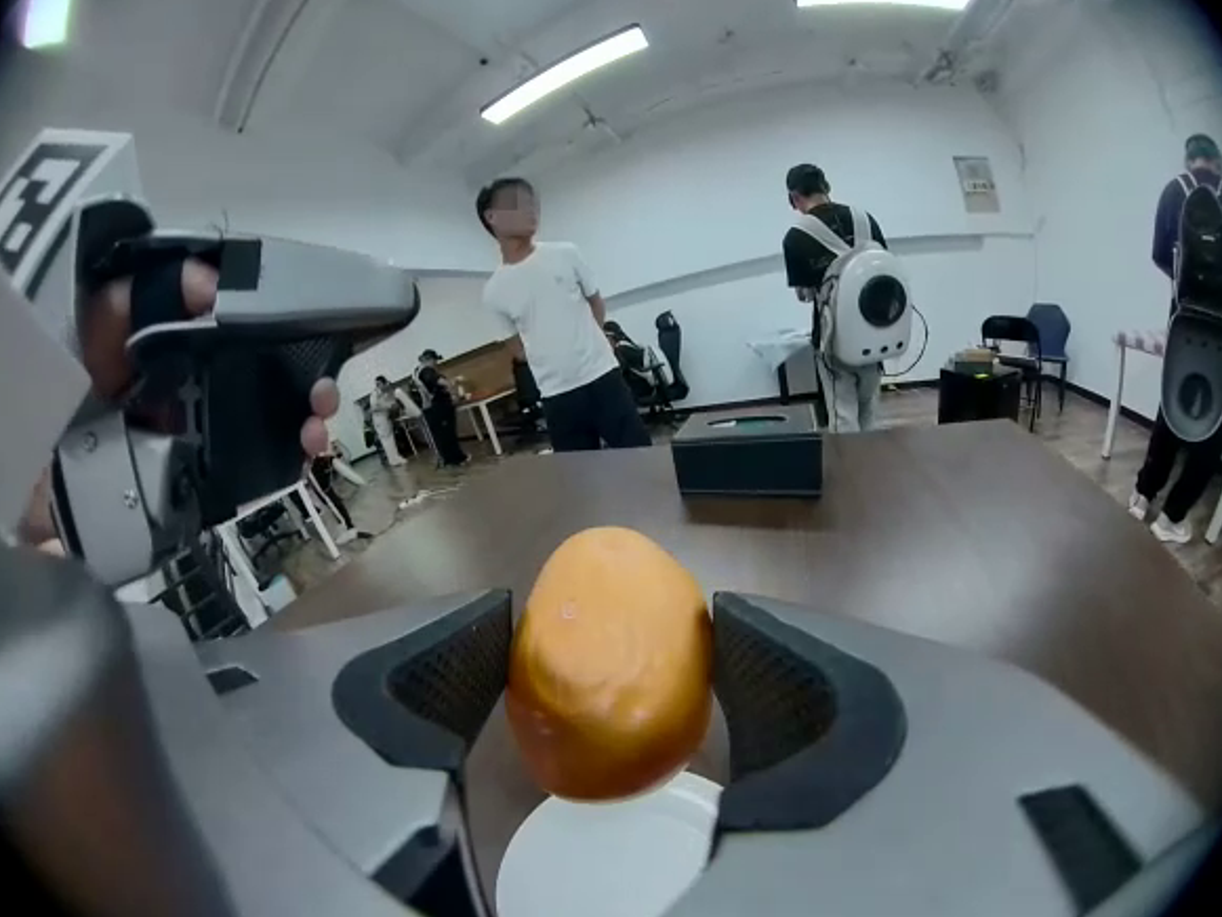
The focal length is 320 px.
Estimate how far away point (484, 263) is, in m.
3.58
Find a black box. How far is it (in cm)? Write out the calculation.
Position in the image: (745, 459)
Edge pixels: (671, 451), (821, 451)
Span in pixels = 821 − 671 = 150 px
Actual span ≈ 21.0 cm
Depth = focal length × actual span / span in pixels = 320 × 21.0 / 150 = 44.8 cm
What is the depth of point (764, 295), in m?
3.07
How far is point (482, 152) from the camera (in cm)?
286.3
